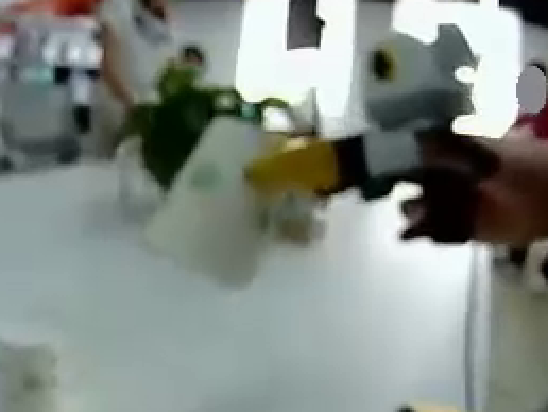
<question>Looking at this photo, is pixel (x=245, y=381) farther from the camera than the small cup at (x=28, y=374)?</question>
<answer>yes</answer>
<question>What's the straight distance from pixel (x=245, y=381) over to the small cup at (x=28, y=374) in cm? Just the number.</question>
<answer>22.2</answer>
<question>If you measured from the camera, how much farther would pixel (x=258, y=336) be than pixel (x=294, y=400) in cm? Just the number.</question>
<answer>10.8</answer>
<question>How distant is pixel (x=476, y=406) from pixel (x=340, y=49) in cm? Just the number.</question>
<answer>535.6</answer>
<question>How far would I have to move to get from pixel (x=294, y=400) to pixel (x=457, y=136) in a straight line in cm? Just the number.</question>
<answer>29.6</answer>
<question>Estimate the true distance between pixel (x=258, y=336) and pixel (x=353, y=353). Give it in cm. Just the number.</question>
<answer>12.0</answer>
